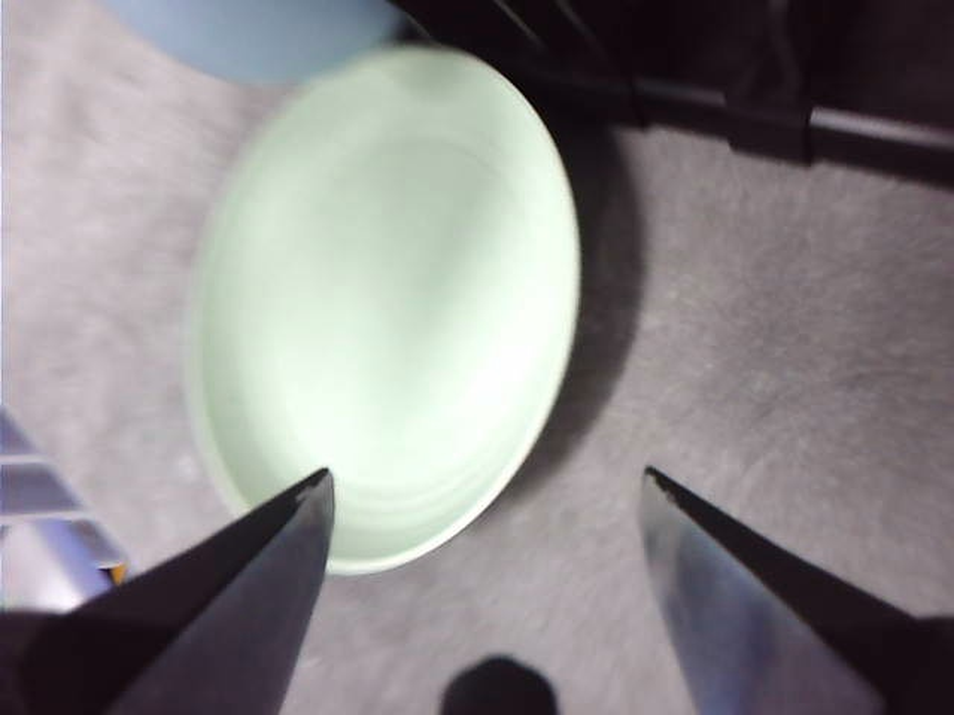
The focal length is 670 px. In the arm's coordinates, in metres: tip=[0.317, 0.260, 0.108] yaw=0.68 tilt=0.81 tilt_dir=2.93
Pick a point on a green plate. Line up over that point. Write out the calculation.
Green plate: pixel (382, 319)
Spot straight below the gripper: (652, 496)
Gap right in the picture ≈ -0.113 m
Gap up in the picture ≈ 0.073 m
Picture right, in the arm's axes = (cos(yaw), sin(yaw)) = (cos(0.68), sin(0.68)) = (0.778, 0.629)
Picture up, in the arm's axes = (-sin(yaw), cos(yaw)) = (-0.629, 0.778)
Move = gap right × picture right + gap up × picture up = -0.113 × (0.778, 0.629) + 0.073 × (-0.629, 0.778) = (-0.134, -0.014) m
Goal = tip + move = (0.317, 0.260) + (-0.134, -0.014) = (0.183, 0.246) m
Length of the move = √((-0.134)² + (-0.014)²) = 0.135 m
Lined up before the move (within 0.02 m)? 0.135 ≥ 0.02, so no
